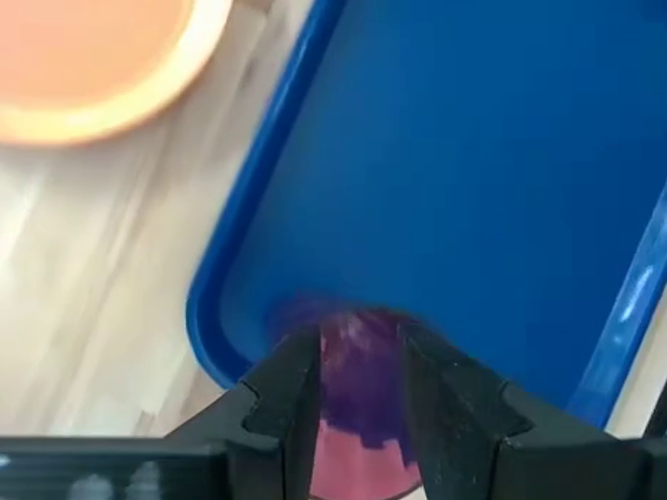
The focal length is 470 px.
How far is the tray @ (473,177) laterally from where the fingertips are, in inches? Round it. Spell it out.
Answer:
four inches to the right
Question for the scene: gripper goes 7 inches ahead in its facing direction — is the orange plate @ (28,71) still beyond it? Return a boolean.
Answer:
true
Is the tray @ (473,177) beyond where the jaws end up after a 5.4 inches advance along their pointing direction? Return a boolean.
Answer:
true
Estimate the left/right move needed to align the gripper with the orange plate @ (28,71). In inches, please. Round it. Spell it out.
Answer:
eight inches to the left
